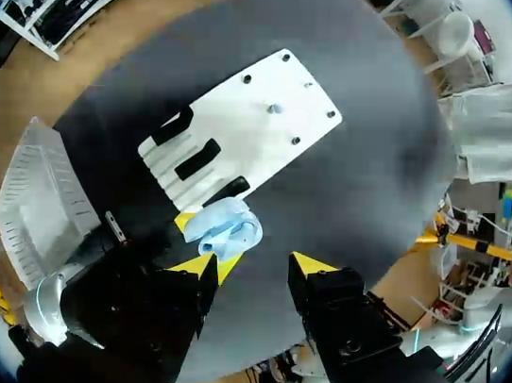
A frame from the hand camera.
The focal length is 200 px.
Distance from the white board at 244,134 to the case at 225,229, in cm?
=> 18 cm
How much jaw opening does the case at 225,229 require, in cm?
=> 5 cm
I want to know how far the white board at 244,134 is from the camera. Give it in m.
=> 0.28 m
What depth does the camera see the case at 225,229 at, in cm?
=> 13 cm
